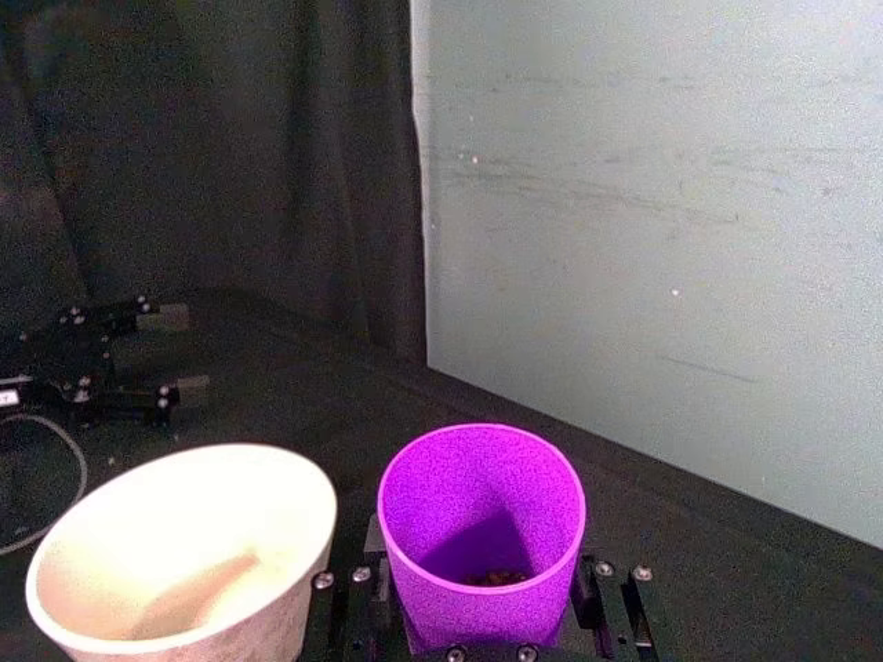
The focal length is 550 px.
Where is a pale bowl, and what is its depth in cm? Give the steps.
Pixel: (82, 550)
Endpoints: (36, 553), (329, 553)
Span in the image = 329 − 36 = 293 px
True span ≈ 13.1 cm
Depth = focal length × true span / span in the image = 550 × 13.1 / 293 = 24.6 cm
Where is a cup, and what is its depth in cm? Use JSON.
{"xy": [480, 517], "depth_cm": 16.6}
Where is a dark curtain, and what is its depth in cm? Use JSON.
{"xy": [209, 164], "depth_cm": 77.7}
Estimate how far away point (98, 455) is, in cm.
45.1
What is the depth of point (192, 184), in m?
0.779
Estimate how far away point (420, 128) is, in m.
0.863
